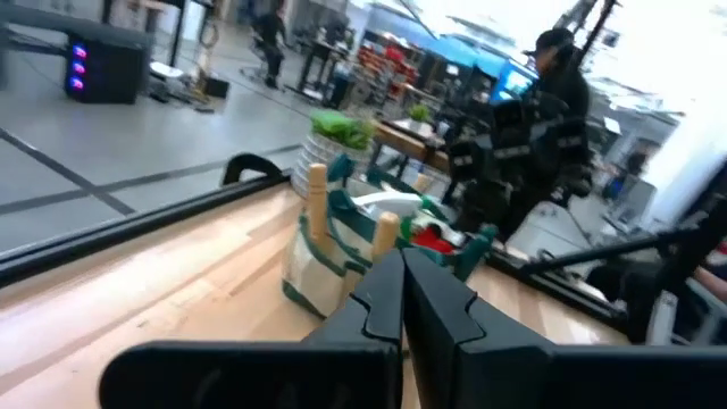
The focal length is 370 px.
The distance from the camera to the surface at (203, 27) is 437 cm.
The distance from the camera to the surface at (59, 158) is 210 cm.
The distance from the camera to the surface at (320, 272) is 38 cm.
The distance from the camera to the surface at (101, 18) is 339 cm.
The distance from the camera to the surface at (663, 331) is 64 cm.
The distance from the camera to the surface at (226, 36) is 576 cm.
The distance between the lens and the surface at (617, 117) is 490 cm.
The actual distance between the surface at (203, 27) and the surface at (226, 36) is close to 151 cm.
